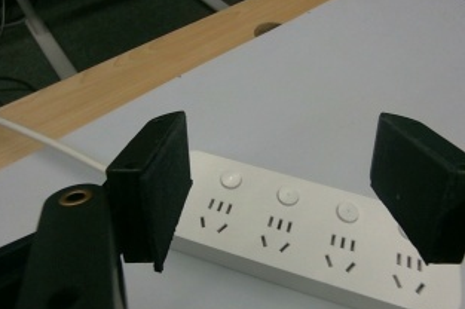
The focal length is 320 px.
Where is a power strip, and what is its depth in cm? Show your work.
Position in the image: (303, 235)
Endpoints: (306, 291), (337, 190)
Apparent size = √((337 − 306)² + (291 − 190)²) = 106 px
Actual size ≈ 7.1 cm
Distance from the camera = focal length × actual size / apparent size = 320 × 7.1 / 106 = 21.4 cm
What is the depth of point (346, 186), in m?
0.27
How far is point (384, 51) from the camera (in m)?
0.38
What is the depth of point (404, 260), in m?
0.20
